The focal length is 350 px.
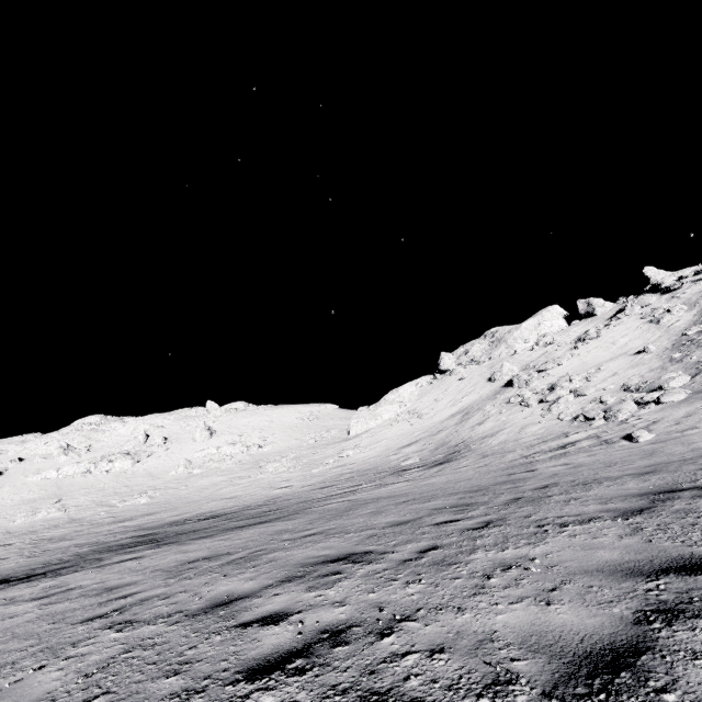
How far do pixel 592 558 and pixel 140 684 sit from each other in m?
4.20

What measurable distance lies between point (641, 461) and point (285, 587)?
11.0 m

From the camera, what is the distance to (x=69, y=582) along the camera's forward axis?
8656 millimetres

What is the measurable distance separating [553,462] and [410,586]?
42.6ft

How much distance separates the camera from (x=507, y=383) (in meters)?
36.4

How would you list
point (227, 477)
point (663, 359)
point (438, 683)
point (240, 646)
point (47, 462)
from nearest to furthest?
point (438, 683), point (240, 646), point (663, 359), point (227, 477), point (47, 462)

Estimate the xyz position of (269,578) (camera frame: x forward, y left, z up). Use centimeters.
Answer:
(509, 118, -330)

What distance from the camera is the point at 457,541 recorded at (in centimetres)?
508

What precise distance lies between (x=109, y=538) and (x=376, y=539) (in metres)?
21.0

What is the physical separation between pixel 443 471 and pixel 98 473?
1750 inches

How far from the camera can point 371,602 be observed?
349 centimetres

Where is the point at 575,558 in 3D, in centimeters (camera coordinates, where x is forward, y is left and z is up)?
(359, -229, -212)

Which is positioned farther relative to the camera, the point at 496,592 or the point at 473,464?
the point at 473,464

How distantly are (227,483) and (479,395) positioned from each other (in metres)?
28.2

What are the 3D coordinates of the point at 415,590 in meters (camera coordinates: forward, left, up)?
(3.56, -0.65, -2.43)

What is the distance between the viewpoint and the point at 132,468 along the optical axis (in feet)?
147

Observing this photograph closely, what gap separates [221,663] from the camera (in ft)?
9.49

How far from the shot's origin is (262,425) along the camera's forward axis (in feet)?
186

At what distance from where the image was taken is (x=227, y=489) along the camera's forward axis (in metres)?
33.6

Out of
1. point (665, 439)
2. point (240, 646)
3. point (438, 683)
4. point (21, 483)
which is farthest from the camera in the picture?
point (21, 483)

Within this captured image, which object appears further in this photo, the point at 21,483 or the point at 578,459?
the point at 21,483

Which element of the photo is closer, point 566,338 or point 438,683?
point 438,683

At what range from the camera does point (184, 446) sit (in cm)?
5044
